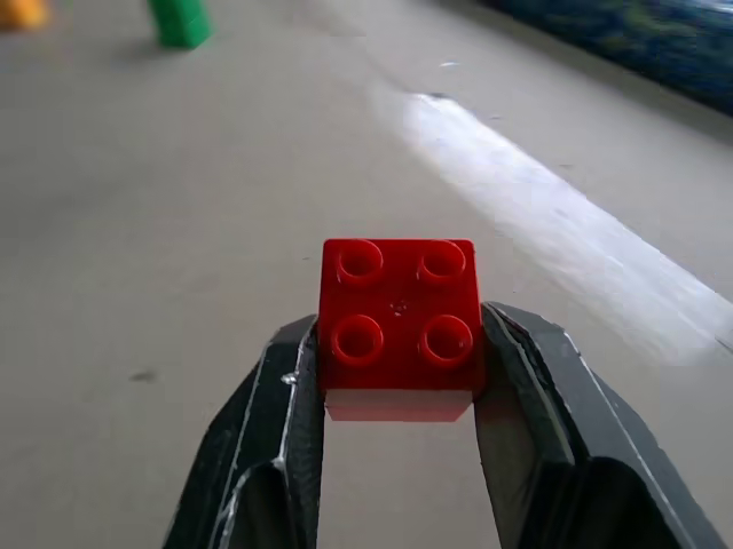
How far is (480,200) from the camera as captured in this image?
0.218 meters

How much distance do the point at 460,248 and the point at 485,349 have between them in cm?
2.1

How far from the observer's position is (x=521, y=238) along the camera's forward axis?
0.659 ft

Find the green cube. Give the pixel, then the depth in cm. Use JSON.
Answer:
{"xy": [180, 22], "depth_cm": 32.0}

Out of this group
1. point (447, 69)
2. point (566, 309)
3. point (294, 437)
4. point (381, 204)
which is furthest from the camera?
point (447, 69)

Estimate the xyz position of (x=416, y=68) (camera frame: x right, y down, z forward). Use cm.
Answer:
(3.7, -14.4, 30.7)

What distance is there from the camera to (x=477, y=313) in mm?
86

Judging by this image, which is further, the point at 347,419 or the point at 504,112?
the point at 504,112

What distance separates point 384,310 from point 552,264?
0.422 ft

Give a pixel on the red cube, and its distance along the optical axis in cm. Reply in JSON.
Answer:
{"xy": [401, 326], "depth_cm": 8.6}

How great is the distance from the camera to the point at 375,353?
8.2 centimetres

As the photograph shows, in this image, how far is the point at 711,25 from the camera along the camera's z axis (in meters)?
0.242

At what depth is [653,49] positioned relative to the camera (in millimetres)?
263

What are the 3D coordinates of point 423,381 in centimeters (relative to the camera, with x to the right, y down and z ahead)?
(1.1, 1.9, 8.2)

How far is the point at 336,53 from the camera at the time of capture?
324mm

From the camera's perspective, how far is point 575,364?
6.7 centimetres

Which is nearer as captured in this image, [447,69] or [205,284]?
[205,284]

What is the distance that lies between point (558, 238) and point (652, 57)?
157mm

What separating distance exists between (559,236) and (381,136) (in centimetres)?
11.3
